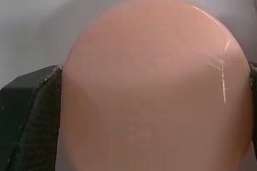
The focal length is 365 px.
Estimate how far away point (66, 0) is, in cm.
11.3
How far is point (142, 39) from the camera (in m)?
0.089
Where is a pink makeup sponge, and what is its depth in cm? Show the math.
Pixel: (156, 105)
Edge pixels: (62, 106), (251, 106)
Size in the image = 251 − 62 = 189 px
Real size ≈ 4.6 cm
Distance = focal length × real size ÷ size in the image = 365 × 4.6 ÷ 189 = 8.9 cm
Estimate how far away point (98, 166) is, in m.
0.086
